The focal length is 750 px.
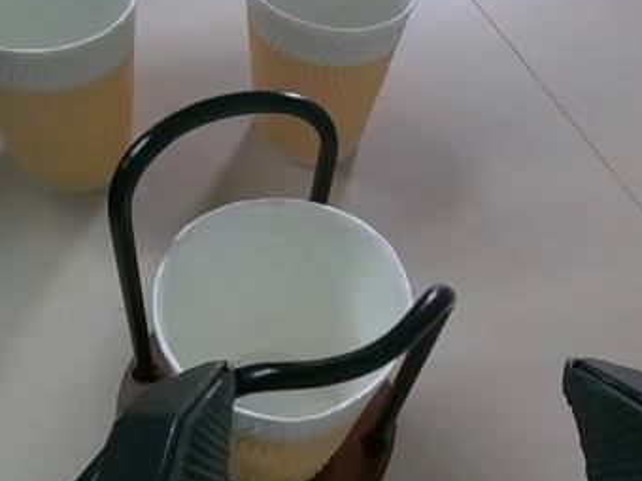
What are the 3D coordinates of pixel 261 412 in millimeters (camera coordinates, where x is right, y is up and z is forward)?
(-15, -45, 192)

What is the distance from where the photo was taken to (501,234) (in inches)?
14.09

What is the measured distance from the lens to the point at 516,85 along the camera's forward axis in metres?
0.42

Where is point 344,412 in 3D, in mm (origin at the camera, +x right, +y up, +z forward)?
(6, -46, 199)

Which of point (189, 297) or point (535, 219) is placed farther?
point (535, 219)

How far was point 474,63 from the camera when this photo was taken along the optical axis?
0.43 metres

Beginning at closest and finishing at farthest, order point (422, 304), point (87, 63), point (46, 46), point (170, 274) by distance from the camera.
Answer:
point (422, 304) < point (170, 274) < point (87, 63) < point (46, 46)

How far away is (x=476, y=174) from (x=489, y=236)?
0.04 meters

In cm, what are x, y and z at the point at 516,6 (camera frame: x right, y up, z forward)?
(11.9, 14.2, 46.6)

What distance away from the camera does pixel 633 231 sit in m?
0.37

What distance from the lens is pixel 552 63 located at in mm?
439

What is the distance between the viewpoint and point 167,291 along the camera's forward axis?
207 millimetres

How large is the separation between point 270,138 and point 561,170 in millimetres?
150

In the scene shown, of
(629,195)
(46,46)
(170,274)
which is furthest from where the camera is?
(629,195)

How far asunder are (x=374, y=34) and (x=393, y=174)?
8.2 centimetres

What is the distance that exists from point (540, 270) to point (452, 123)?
9.6 centimetres

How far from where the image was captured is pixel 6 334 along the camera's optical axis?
0.960 ft

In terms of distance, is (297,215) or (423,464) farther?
(423,464)

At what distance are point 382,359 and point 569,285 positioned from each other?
0.20 m

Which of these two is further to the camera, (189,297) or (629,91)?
(629,91)

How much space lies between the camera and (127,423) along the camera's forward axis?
7.8 centimetres

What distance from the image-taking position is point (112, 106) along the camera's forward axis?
309 mm

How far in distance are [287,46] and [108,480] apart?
264 millimetres
